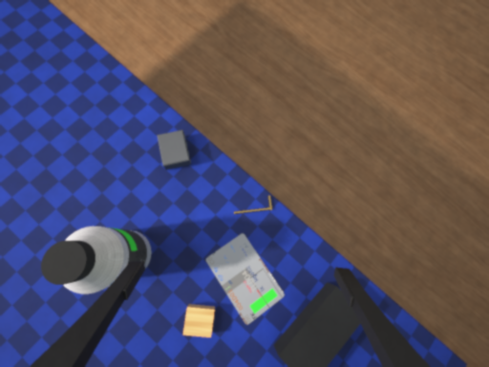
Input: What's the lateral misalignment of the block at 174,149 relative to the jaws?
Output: left 3.3 inches
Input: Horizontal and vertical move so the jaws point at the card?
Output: right 0.1 inches; down 4.3 inches
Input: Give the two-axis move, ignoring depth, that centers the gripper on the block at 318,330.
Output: right 3.1 inches; down 5.4 inches
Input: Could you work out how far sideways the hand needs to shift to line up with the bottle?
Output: left 4.4 inches
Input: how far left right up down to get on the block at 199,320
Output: left 1.8 inches; down 5.2 inches
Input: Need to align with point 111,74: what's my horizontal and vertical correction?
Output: left 7.1 inches; up 4.8 inches
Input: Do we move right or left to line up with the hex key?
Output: right
